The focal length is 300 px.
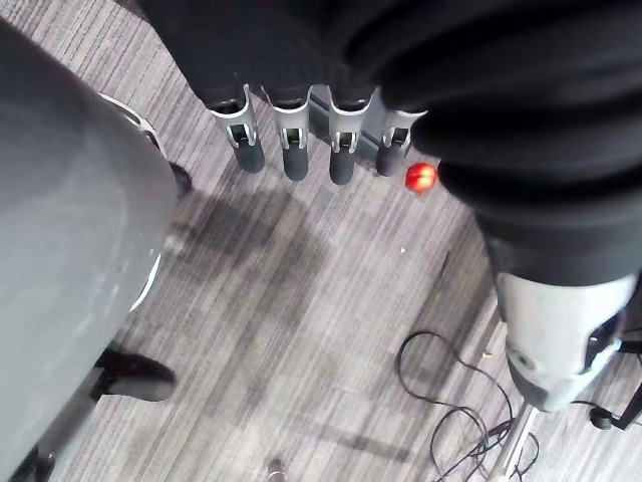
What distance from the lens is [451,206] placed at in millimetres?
731

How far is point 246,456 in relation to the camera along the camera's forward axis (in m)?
0.646

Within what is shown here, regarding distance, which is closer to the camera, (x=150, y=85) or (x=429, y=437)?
(x=150, y=85)

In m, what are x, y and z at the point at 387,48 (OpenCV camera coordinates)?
(0.011, -0.038, 0.058)

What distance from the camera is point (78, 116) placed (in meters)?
0.115

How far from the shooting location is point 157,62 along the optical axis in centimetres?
52.7

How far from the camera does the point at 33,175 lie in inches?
3.88

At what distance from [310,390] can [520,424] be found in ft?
1.625

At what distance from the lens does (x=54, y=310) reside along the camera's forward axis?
11.9cm

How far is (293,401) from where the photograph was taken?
0.666 meters

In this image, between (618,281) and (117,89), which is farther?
(117,89)

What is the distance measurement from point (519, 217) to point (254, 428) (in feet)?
2.380

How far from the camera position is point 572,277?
72mm

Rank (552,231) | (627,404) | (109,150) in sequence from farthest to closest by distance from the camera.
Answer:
(627,404), (109,150), (552,231)

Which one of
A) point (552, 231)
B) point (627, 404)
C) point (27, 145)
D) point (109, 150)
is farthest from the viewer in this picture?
point (627, 404)

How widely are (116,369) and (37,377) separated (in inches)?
21.28

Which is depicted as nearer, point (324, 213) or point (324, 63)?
point (324, 63)

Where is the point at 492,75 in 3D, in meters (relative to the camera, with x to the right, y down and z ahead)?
(0.026, -0.028, 0.050)

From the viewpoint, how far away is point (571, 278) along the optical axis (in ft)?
0.238

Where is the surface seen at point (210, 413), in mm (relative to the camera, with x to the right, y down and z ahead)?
(-242, 330, 616)

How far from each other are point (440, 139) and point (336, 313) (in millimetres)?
630

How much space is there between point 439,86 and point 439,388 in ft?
2.817

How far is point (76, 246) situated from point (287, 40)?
0.116m
